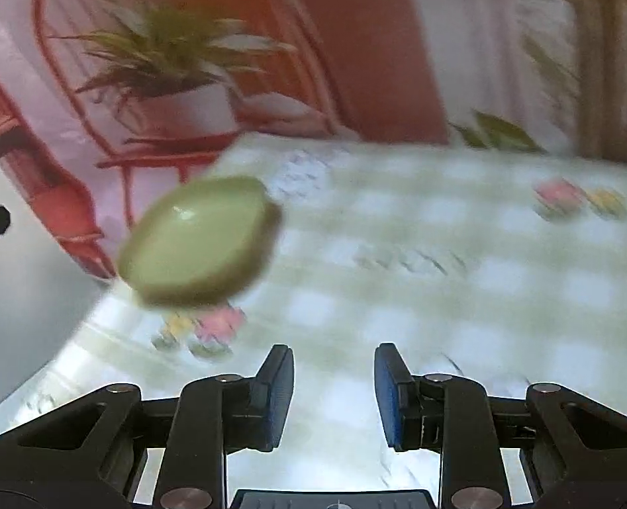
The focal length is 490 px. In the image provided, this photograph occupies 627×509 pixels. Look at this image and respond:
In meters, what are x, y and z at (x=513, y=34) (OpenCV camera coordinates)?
(0.180, -0.200, 0.394)

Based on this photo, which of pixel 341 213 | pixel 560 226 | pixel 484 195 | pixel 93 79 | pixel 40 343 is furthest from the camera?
pixel 40 343

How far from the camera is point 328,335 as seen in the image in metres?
0.37

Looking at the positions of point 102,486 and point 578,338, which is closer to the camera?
point 102,486

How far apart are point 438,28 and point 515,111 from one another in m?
0.12

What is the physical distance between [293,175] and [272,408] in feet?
1.49

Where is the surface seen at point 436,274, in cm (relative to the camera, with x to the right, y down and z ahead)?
(9.5, 1.6, 37.7)

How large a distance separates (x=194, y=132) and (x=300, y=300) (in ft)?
1.23

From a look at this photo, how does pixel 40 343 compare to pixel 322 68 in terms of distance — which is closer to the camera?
pixel 322 68

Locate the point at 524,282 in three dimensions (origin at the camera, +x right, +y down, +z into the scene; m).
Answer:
(0.154, 0.022, 0.342)

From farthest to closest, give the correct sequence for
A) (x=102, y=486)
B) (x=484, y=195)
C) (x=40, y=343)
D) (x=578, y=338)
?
(x=40, y=343)
(x=484, y=195)
(x=578, y=338)
(x=102, y=486)

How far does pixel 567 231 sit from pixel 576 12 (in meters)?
0.19

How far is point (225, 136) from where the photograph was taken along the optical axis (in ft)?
2.18

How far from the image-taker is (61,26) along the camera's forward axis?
55.8 cm

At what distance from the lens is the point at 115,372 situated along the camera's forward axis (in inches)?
16.02

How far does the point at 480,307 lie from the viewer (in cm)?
34.2

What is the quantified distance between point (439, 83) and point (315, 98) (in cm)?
15.3

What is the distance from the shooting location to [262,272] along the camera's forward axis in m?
0.44

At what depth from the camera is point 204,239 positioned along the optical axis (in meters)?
0.49

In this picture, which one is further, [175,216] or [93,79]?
[93,79]

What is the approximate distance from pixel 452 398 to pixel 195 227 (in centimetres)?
44.8

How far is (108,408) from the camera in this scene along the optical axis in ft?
0.26

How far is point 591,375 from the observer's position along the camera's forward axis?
27.5 cm
